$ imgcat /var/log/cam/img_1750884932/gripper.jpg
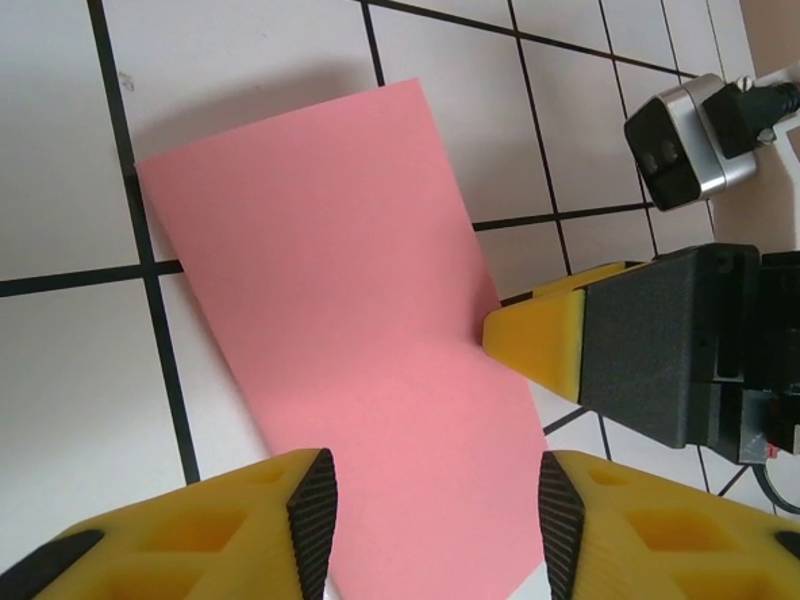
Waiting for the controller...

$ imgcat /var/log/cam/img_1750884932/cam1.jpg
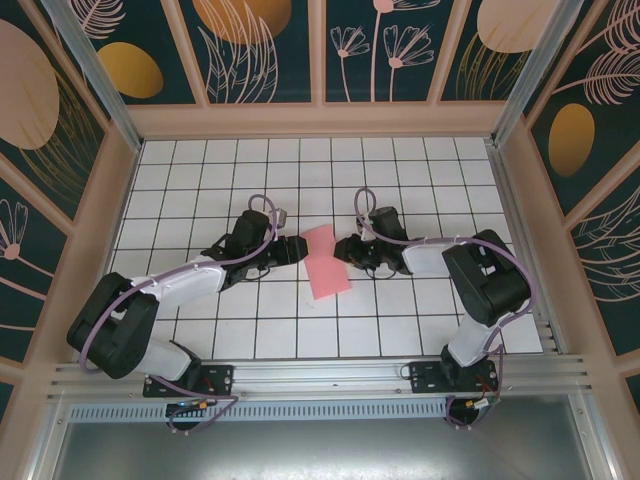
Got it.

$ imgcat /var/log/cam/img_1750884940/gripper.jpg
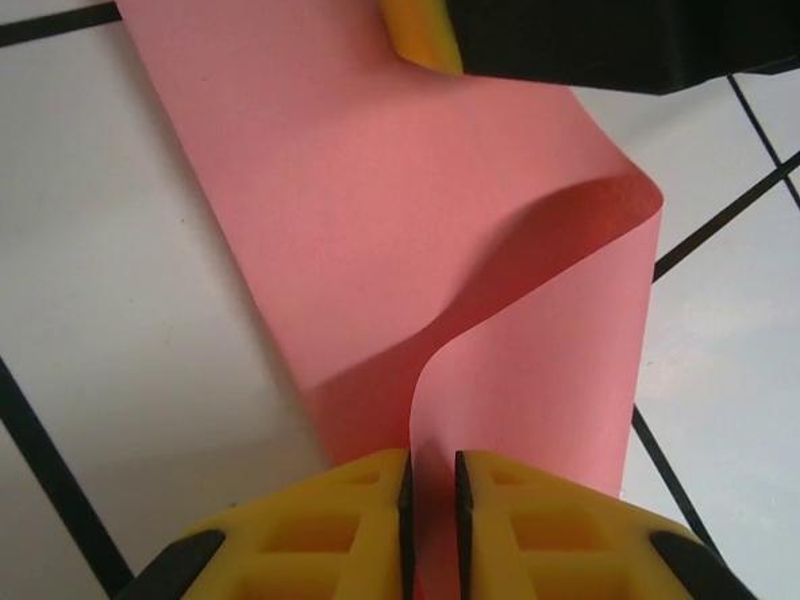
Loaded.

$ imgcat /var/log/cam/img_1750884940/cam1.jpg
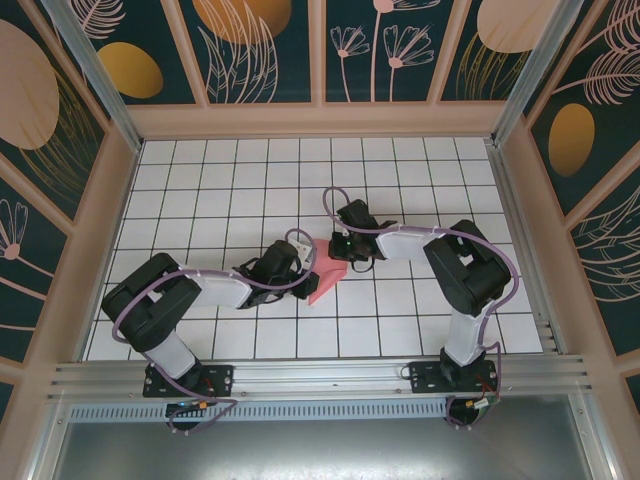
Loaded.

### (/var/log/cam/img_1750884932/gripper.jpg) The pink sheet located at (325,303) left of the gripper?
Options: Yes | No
Yes

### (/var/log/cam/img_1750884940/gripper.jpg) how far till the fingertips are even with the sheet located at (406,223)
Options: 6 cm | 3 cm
3 cm

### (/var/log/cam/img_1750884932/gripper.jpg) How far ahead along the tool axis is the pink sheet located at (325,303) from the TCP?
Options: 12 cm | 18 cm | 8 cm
8 cm

